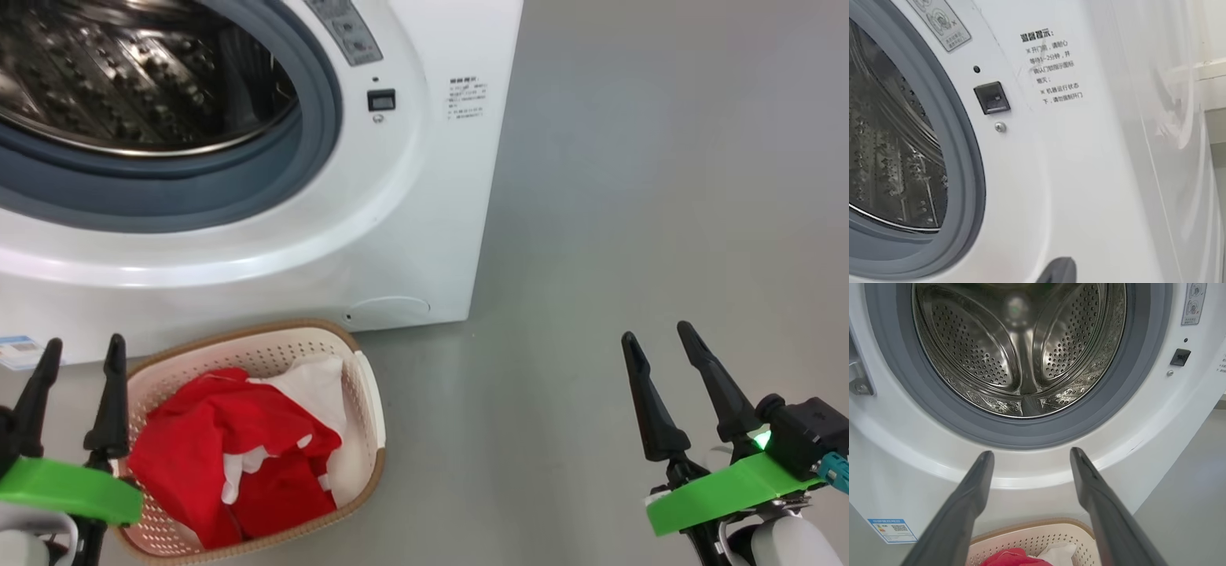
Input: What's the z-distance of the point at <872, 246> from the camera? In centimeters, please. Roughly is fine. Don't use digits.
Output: Fifty centimetres
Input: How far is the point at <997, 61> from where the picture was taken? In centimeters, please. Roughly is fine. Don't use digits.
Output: Thirty-one centimetres
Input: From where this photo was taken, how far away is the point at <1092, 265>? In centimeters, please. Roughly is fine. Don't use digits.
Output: Thirty-three centimetres
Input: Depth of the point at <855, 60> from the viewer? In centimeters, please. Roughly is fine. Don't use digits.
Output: Seventy-two centimetres
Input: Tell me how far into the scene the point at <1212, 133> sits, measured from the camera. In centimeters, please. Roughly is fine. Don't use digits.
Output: Ninety-six centimetres
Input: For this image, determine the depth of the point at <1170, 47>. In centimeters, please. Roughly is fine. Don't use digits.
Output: Forty-four centimetres
